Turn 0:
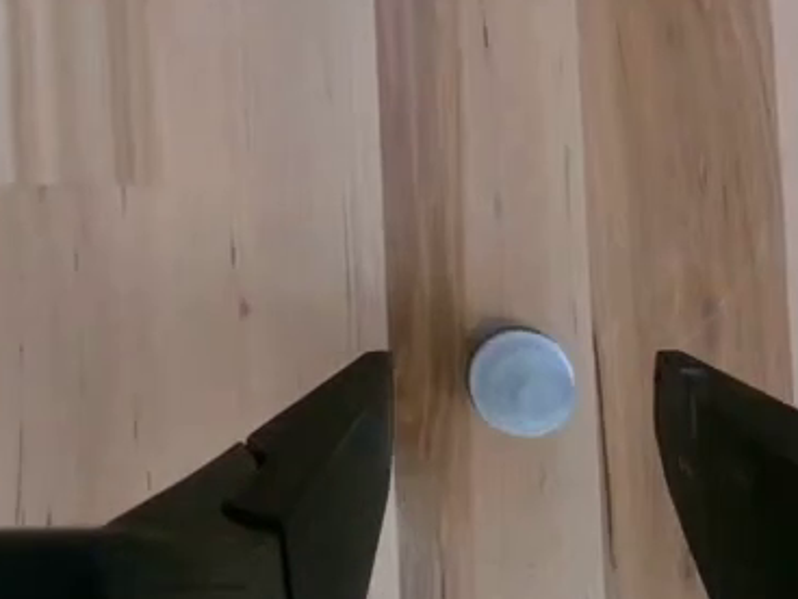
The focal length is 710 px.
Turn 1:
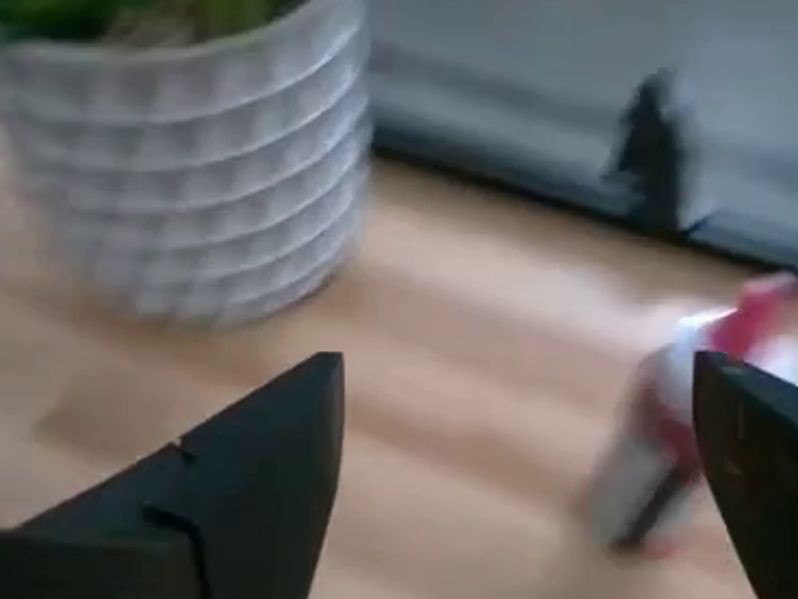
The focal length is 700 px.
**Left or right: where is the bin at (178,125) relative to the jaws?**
Looks like left.

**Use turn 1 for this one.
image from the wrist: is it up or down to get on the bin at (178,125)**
I'd say up.

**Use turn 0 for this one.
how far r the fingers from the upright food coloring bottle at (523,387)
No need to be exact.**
I estimate 4 centimeters.

